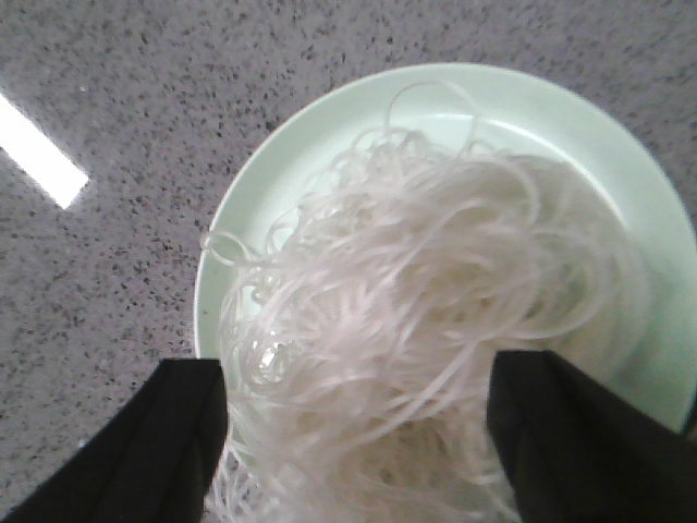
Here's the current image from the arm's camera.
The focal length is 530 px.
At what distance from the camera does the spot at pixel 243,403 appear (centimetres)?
19.3 centimetres
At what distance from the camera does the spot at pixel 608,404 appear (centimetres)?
8.5 centimetres
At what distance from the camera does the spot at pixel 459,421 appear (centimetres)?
16.4 centimetres
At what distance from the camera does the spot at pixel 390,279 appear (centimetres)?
16.8 centimetres
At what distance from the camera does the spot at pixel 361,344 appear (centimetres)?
16.7 centimetres
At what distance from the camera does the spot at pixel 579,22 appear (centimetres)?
22.9 centimetres
